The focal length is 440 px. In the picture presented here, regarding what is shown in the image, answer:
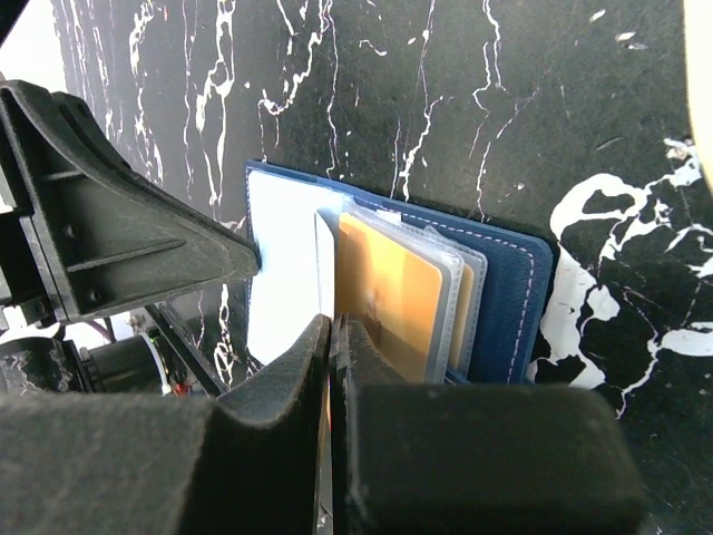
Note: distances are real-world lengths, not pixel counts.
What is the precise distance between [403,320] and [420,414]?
10.7 cm

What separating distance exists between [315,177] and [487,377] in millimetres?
102

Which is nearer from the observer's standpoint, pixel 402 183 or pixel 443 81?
pixel 443 81

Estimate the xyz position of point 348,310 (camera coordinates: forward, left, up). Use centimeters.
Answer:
(16.7, 0.3, -1.5)

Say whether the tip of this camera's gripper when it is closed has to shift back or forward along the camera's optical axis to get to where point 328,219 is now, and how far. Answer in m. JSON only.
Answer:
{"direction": "forward", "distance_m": 0.027}

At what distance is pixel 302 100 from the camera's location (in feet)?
0.575

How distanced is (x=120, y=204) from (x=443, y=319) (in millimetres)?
145

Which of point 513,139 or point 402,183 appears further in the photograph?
point 402,183

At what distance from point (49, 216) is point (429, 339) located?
0.159 m

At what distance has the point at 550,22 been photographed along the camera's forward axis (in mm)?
101

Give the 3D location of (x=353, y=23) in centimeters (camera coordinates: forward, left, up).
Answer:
(14.6, 0.1, 8.3)

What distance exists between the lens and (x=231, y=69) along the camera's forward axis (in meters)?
0.211

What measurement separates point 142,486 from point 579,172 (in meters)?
0.108

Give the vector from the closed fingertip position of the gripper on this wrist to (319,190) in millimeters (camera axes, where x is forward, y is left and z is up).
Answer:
(29, 7, 50)

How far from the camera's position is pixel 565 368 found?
118 mm

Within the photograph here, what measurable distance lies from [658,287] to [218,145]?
21.3 cm

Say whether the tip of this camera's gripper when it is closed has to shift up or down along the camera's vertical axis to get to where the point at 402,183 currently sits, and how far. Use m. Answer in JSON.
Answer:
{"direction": "up", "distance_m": 0.046}

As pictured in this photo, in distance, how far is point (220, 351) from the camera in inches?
12.25

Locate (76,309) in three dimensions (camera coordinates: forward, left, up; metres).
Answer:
(0.185, 0.120, -0.016)

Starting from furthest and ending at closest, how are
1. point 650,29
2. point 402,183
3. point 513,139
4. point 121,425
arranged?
point 402,183 → point 513,139 → point 650,29 → point 121,425

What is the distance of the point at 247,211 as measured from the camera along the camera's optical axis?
22.9cm

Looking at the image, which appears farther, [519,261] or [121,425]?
[519,261]

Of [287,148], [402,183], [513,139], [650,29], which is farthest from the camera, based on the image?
[287,148]

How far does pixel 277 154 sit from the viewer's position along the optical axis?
0.647 feet

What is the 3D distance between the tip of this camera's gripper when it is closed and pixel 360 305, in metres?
0.014

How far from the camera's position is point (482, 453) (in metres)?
0.031

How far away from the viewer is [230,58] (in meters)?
0.209
